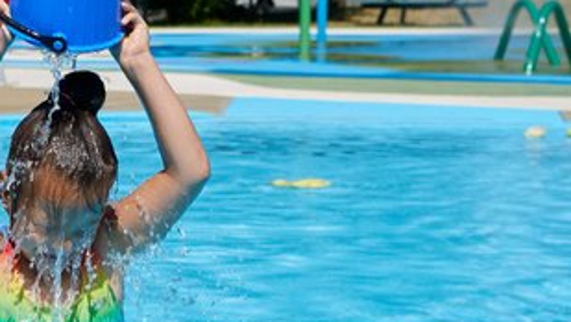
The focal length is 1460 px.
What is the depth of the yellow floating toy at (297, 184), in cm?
901.2
